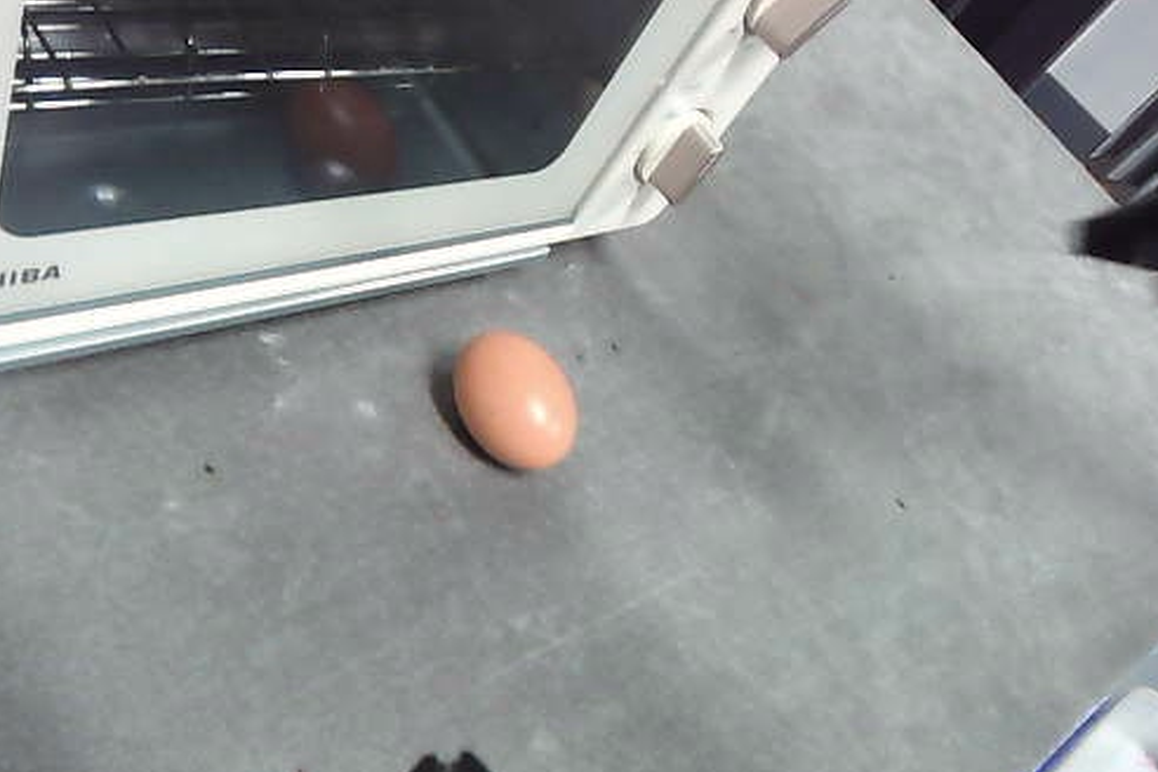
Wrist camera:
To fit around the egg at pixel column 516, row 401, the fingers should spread 5 cm.
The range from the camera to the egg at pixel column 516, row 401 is 41 cm.
